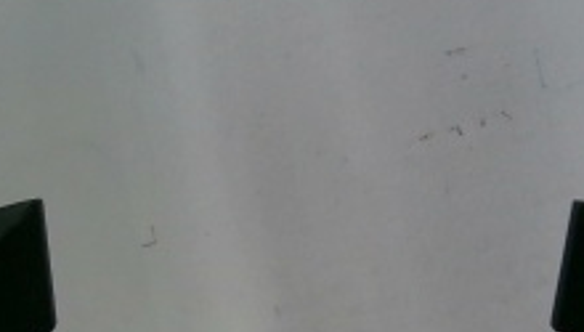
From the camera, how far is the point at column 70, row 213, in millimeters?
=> 206 mm
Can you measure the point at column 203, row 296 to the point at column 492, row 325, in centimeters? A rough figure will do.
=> 11 cm
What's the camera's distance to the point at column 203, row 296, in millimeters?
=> 209 mm
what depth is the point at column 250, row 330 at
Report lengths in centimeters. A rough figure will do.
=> 21 cm
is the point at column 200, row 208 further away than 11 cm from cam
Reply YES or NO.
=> YES
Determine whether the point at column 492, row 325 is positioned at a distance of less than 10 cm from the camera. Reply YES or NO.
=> NO
